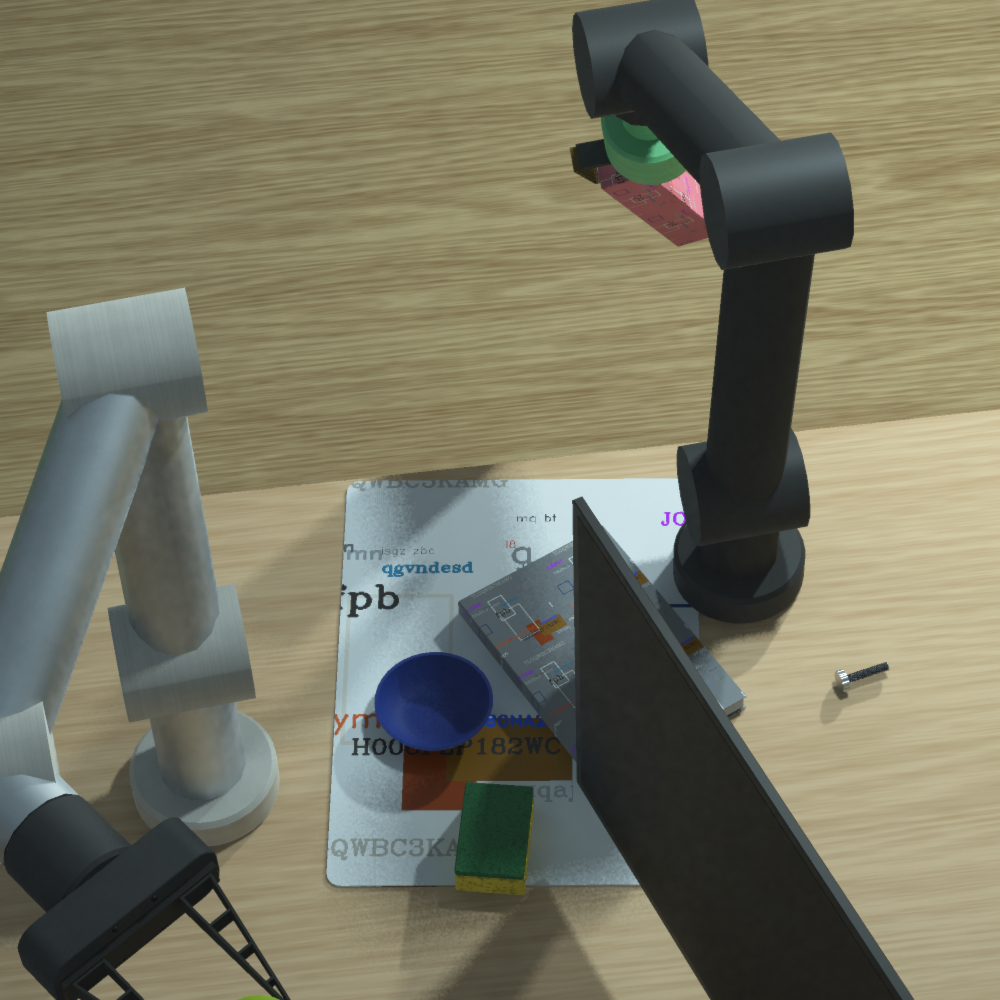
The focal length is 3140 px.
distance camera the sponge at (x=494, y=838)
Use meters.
2.56
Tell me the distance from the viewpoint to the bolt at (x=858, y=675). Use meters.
2.67
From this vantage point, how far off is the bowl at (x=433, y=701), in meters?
2.67
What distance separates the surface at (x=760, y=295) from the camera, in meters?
2.36
